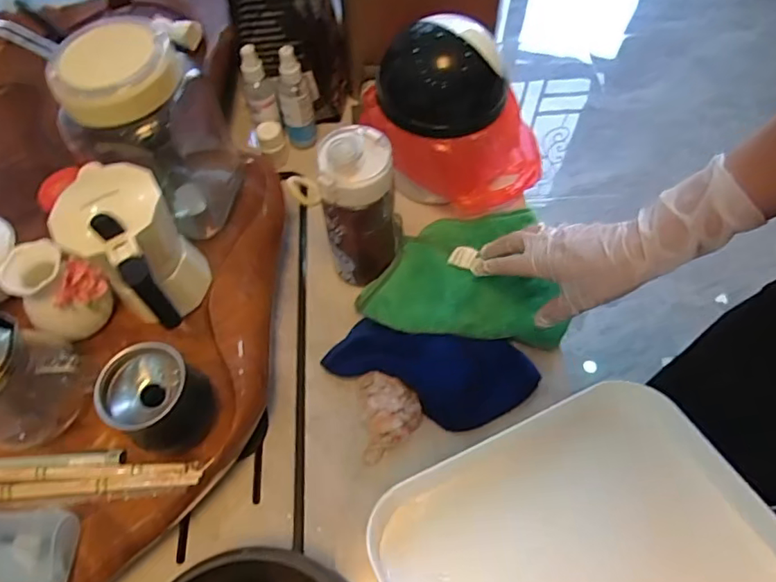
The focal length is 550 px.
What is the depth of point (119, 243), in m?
0.424
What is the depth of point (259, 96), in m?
0.633
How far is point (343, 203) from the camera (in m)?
0.498
